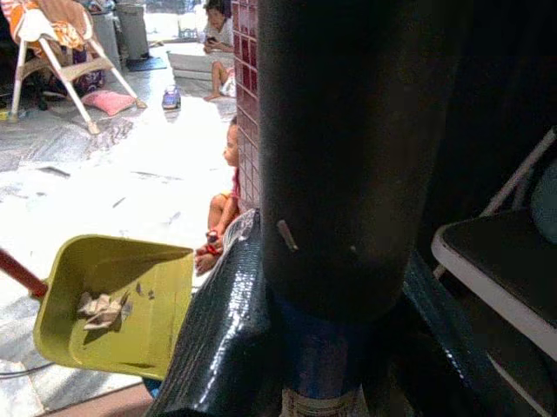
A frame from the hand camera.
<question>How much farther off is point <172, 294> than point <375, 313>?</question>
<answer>73.5 centimetres</answer>
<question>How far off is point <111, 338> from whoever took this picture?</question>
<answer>71.4 centimetres</answer>
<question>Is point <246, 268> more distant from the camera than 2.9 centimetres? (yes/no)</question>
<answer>yes</answer>
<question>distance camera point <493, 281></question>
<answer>64.7 centimetres</answer>
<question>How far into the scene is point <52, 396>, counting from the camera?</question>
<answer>89.6 centimetres</answer>
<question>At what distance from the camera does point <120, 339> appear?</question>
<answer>71.9 centimetres</answer>
